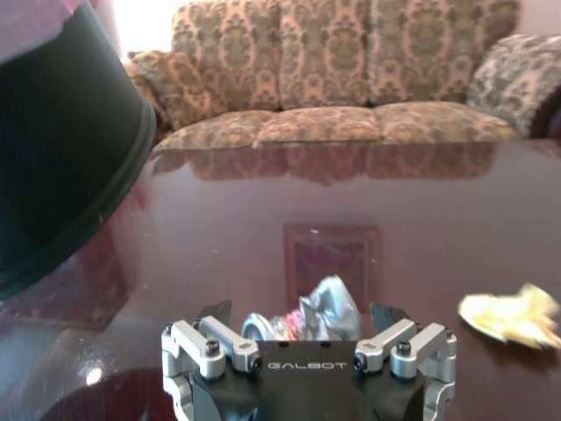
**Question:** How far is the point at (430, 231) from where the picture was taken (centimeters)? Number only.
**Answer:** 50.1

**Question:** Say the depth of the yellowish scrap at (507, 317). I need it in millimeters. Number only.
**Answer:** 316

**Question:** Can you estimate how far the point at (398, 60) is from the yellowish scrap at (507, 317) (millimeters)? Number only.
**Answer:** 1572

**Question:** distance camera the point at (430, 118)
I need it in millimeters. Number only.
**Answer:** 1266

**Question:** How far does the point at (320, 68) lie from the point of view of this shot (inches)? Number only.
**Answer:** 69.0

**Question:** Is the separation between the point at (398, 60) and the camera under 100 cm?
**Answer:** no

